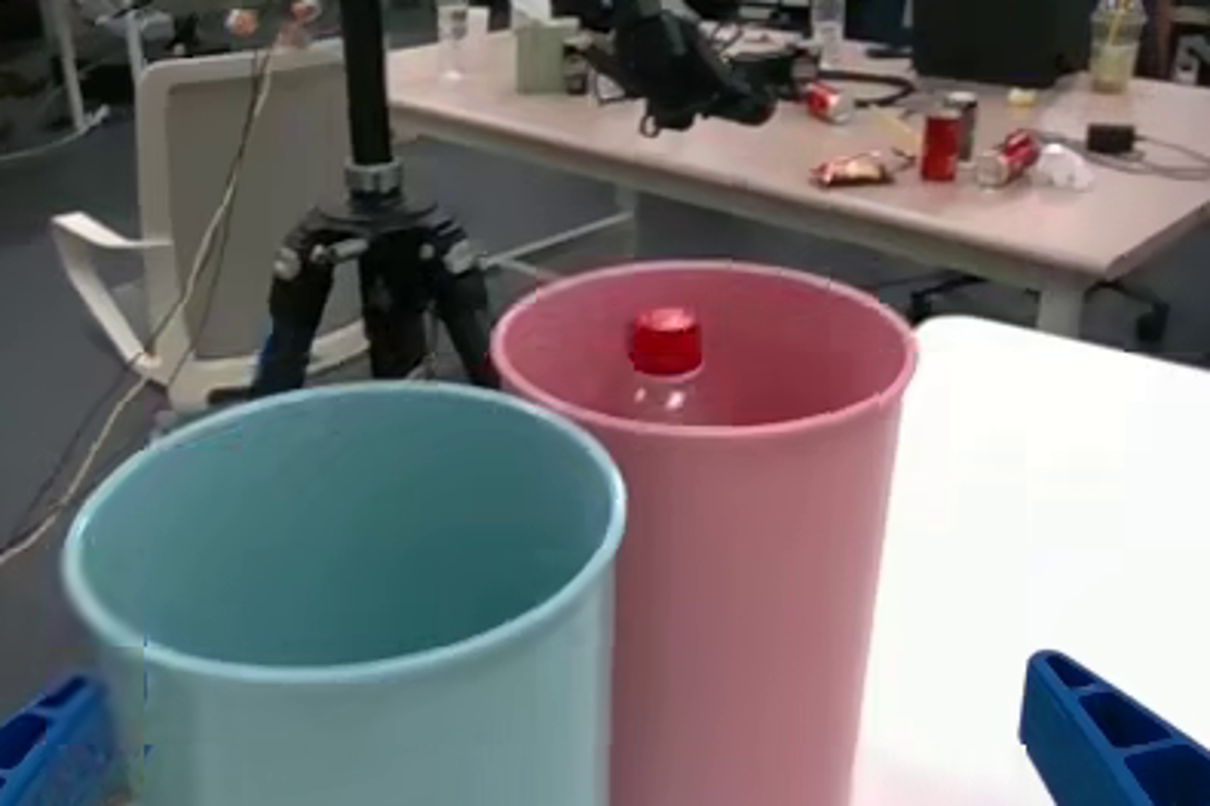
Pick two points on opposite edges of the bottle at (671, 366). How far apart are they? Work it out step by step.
True size ≈ 2.9 cm
Opposite edges: (632, 366), (699, 366)
Size in the image = 699 − 632 = 67 px
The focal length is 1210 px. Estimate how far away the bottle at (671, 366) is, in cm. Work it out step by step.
Distance from the camera = focal length × true size ÷ size in the image = 1210 × 2.9 ÷ 67 = 52.4 cm
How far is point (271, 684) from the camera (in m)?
0.291
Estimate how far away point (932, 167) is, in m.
1.734
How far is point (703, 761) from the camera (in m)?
0.464
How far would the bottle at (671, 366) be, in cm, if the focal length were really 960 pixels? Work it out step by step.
Distance from the camera = focal length × true size ÷ size in the image = 960 × 2.9 ÷ 67 = 41.6 cm
